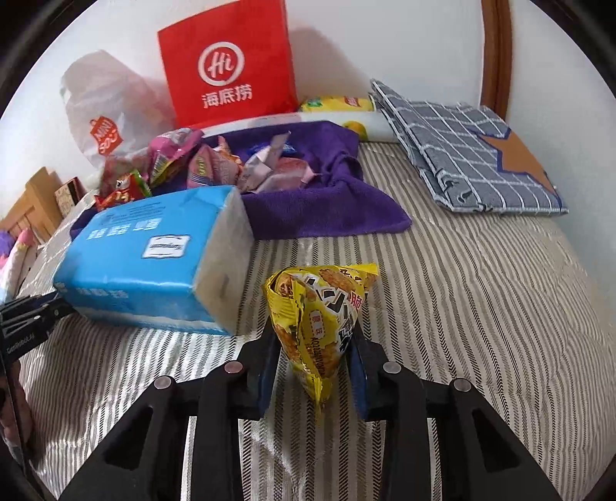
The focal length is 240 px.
Q: Q: distance between the crumpled yellow snack packet at 319,316 and point 380,409?
A: Somewhere around 0.040 meters.
Q: Estimate the camera's range to the crumpled yellow snack packet at 319,316.
A: That's 0.084 meters.
Q: Compare the depth of point 410,350 and point 318,425; which is closer to the camera?
A: Point 318,425, by the look of it.
Q: Who's closer to the camera, point 126,150 or point 274,443?
A: Point 274,443 is closer to the camera.
Q: Does point 125,381 lie beyond 0.2 meters of the camera?
A: No
Q: Please compute the straight-line distance between point 318,425 and point 410,350.
A: Best guess: 0.065 meters.
Q: Tell me the distance from the viewpoint to point 380,409.
A: About 0.064 meters from the camera.
